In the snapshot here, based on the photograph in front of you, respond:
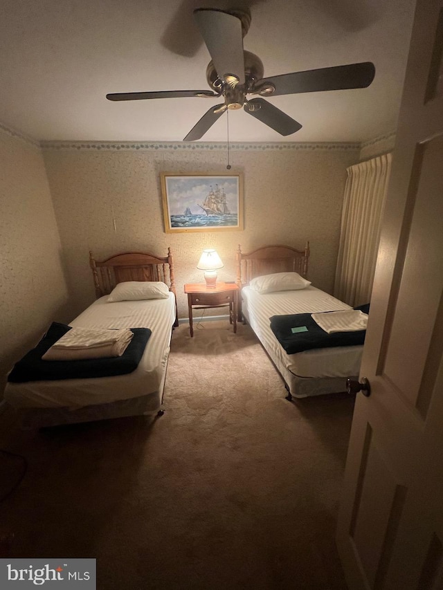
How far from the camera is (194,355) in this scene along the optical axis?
9.04ft

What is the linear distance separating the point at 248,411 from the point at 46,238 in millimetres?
2876

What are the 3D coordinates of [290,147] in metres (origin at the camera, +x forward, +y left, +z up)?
(3.13, -0.90, 1.93)

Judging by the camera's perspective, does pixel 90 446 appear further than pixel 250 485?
Yes

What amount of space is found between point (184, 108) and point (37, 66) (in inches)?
39.5

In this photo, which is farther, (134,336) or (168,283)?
(168,283)

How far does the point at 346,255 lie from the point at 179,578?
3.56 metres

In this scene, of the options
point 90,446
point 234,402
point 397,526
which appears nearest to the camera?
point 397,526

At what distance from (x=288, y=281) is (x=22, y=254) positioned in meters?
2.97

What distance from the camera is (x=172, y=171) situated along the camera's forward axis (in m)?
3.05

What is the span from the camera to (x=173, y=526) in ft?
4.11

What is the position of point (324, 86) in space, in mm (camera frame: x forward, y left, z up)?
(1201, -514, 1043)

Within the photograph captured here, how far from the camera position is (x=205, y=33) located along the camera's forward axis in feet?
3.00

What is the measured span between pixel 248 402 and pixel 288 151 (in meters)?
3.08

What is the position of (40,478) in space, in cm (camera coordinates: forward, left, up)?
(149, 112, -114)

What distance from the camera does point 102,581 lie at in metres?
1.07

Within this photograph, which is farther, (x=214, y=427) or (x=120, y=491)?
(x=214, y=427)

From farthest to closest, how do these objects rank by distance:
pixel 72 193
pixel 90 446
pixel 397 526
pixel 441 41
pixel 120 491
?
pixel 72 193 → pixel 90 446 → pixel 120 491 → pixel 397 526 → pixel 441 41

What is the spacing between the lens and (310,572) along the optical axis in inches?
42.4

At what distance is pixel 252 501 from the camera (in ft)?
4.44

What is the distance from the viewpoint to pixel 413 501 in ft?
2.07

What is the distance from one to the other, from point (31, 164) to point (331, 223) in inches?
149

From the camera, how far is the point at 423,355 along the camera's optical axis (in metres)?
0.60
